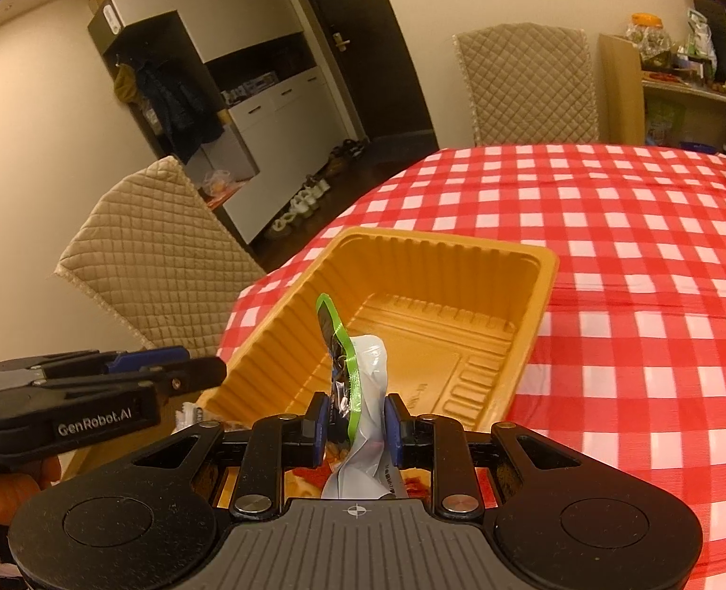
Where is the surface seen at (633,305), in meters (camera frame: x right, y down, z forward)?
(0.244, 0.005, 0.250)

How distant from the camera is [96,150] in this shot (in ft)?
4.81

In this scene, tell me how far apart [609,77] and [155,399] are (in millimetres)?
1413

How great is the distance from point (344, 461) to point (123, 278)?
30.70 inches

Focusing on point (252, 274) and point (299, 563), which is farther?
point (252, 274)

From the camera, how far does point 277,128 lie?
228.1cm

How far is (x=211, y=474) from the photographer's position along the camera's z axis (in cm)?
7.2

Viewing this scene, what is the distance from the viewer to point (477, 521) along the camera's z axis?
52 millimetres

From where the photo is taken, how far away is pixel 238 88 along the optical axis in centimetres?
207.9

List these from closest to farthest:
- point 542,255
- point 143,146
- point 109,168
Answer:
1. point 542,255
2. point 109,168
3. point 143,146

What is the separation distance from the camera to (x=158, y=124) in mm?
1697

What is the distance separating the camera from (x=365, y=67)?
8.734ft

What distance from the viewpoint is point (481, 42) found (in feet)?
2.75

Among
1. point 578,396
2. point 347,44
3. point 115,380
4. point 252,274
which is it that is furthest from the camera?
point 347,44

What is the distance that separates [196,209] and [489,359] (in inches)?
33.60

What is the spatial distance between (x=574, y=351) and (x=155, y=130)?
232.0cm

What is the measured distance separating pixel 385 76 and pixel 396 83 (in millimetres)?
120

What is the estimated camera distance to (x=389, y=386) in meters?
0.29

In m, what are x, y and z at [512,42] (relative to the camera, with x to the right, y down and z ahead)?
(0.457, -0.782, 0.807)

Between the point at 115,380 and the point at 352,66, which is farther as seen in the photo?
the point at 352,66

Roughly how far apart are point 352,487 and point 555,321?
0.790 ft

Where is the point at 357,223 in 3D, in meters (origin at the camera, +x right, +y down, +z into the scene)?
(-0.007, -0.104, 0.505)
